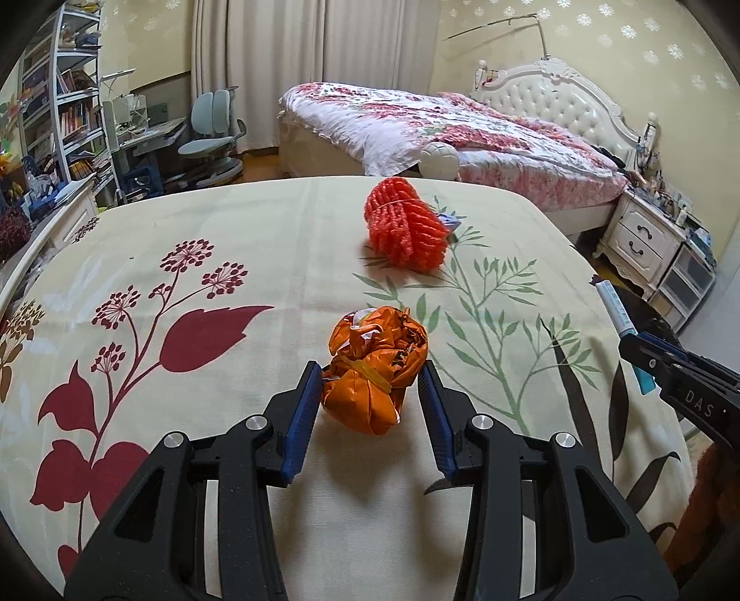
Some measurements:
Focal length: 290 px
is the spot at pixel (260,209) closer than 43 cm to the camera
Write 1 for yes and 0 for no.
1
